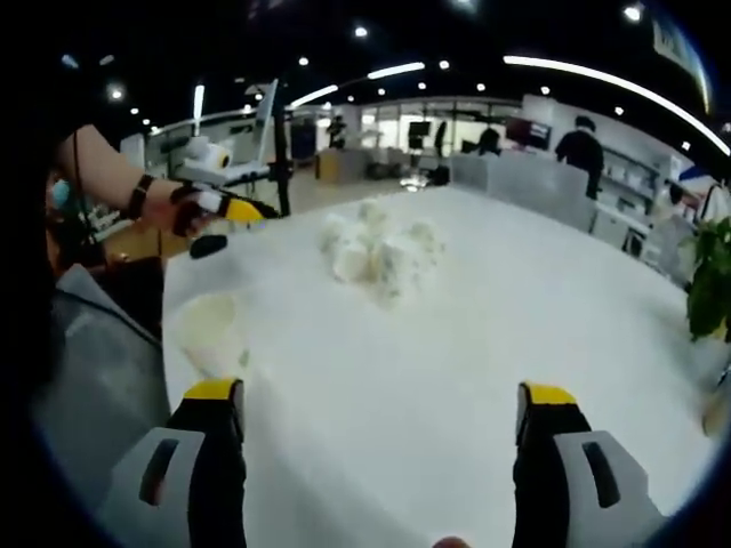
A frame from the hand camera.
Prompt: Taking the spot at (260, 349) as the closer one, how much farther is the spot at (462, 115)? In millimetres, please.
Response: 3817

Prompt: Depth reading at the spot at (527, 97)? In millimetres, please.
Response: 3020

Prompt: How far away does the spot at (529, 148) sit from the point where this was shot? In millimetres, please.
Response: 2118

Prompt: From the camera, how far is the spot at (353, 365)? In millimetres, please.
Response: 231

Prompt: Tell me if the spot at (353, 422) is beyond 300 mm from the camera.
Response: No.

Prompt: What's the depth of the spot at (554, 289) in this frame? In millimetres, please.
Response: 353

